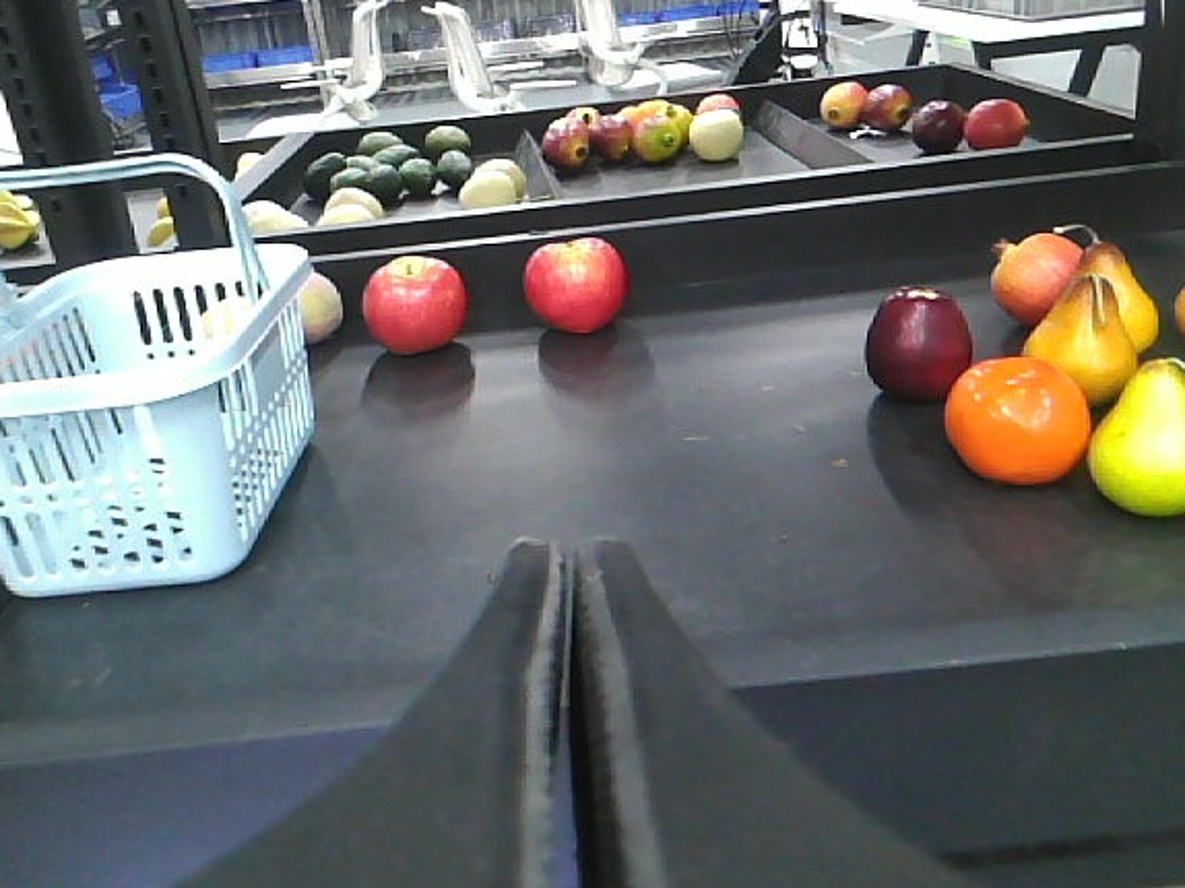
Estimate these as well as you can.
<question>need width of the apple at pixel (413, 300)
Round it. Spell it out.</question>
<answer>Ten centimetres.</answer>
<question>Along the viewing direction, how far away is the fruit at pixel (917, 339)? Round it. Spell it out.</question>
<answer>Seventy-four centimetres.</answer>
